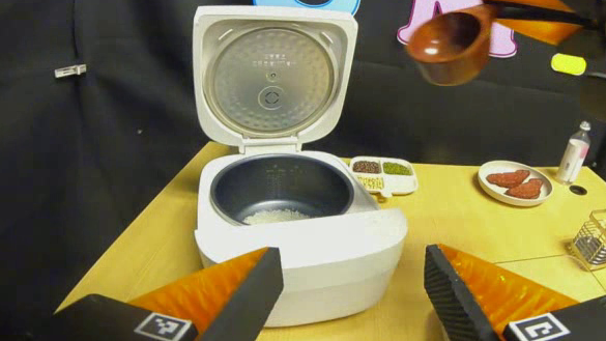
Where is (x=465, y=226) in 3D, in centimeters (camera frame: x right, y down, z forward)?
(31.3, 14.0, 59.7)

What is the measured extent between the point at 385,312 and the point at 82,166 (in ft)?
3.05

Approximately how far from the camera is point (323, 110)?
0.54 m

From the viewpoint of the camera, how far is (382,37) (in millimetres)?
749

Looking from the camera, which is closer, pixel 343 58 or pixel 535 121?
pixel 343 58

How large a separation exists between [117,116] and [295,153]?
25.84 inches

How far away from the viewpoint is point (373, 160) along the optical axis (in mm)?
836

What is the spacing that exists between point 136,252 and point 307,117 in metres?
0.40

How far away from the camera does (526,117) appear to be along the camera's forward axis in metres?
0.82

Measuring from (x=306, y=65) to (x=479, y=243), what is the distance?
18.60 inches

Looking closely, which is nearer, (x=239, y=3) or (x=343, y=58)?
(x=343, y=58)

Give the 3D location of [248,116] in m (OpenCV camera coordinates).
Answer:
(-0.090, -0.096, 0.523)

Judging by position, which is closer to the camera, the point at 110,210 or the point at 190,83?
the point at 190,83

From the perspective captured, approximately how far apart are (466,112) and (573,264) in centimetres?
56.0

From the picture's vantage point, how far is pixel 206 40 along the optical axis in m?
0.41

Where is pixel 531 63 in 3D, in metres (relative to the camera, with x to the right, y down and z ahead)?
(0.645, -0.314, 0.726)

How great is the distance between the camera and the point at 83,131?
845 millimetres

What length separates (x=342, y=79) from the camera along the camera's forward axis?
0.50 meters

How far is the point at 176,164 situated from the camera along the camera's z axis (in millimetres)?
984

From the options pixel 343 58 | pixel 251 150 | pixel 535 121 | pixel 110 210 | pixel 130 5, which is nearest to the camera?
pixel 343 58

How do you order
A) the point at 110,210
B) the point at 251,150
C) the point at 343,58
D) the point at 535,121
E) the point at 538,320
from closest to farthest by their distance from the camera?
the point at 538,320
the point at 343,58
the point at 251,150
the point at 535,121
the point at 110,210

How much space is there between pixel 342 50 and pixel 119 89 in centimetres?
71.5

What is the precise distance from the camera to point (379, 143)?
3.009ft
